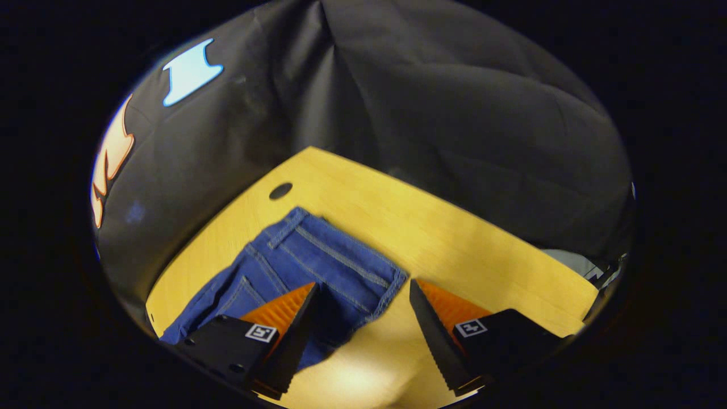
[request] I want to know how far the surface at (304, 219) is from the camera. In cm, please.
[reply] It's about 23.9 centimeters away.
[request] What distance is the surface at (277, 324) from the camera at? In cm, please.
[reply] Close to 7.6 centimeters.
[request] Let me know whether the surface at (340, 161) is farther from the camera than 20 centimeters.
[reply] yes
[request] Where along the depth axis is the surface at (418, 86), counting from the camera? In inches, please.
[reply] Around 15.1 inches.
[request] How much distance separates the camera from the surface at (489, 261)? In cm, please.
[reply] Its depth is about 15.6 centimeters.
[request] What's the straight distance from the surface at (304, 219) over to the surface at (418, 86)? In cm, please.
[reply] Estimated: 49.2 centimeters.
